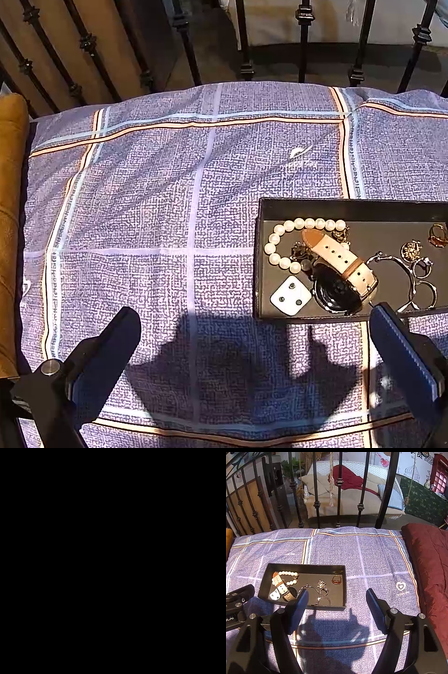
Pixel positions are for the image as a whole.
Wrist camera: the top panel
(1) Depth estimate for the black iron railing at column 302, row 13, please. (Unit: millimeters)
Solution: I'd say 400mm.
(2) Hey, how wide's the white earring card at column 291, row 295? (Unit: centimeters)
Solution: Looks like 2.9cm.
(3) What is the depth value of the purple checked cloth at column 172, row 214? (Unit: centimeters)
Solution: Somewhere near 26.6cm.
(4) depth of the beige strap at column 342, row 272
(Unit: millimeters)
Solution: 183mm, roughly.
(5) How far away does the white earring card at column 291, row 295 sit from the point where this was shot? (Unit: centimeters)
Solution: 23.3cm from the camera.
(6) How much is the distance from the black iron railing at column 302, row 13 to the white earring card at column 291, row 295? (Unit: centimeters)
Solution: Estimated: 46.6cm.
